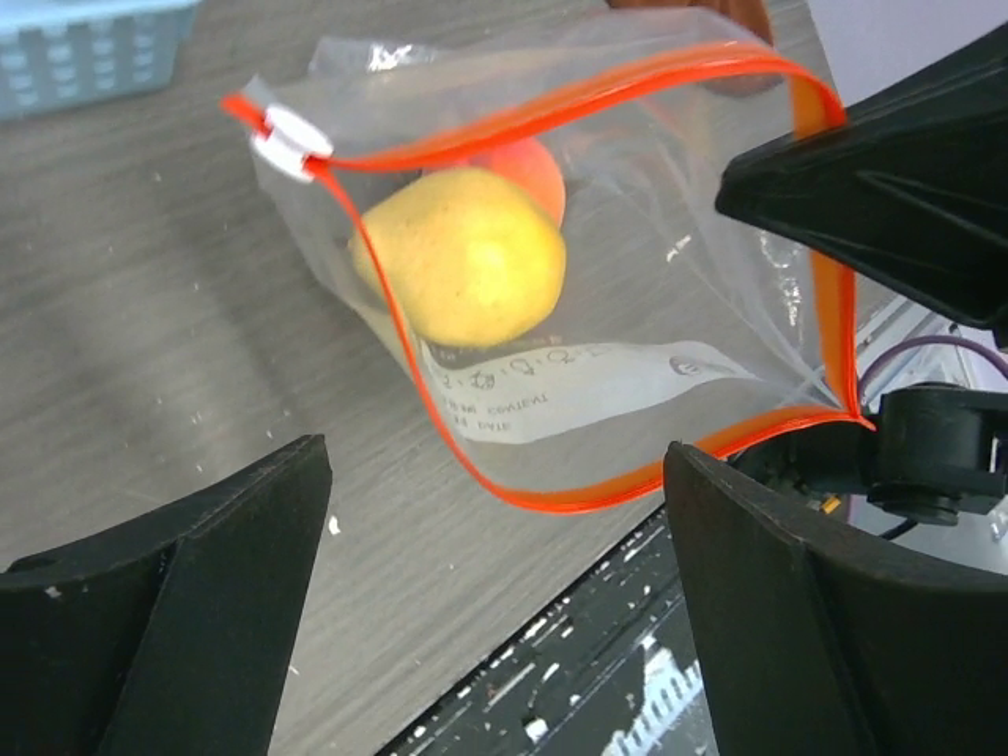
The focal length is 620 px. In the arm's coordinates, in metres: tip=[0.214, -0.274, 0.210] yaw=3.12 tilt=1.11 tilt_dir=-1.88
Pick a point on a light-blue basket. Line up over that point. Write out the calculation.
Light-blue basket: at (71, 54)
Where the gripper would land: (308, 460)
Offset right in the picture ≈ -0.109 m
Offset up in the picture ≈ 0.146 m
Picture right, in the arm's axes = (cos(yaw), sin(yaw)) = (cos(3.12), sin(3.12)) = (-1.000, 0.022)
Picture up, in the arm's axes = (-sin(yaw), cos(yaw)) = (-0.022, -1.000)
Move = offset right · picture right + offset up · picture up = -0.109 · (-1.000, 0.022) + 0.146 · (-0.022, -1.000) = (0.106, -0.148) m
Target = tip + move = (0.214, -0.274) + (0.106, -0.148) = (0.320, -0.422) m
Length of the move = √(0.106² + (-0.148)²) = 0.182 m
Lined up before moving (within 0.02 m)? 0.182 ≥ 0.02, so no
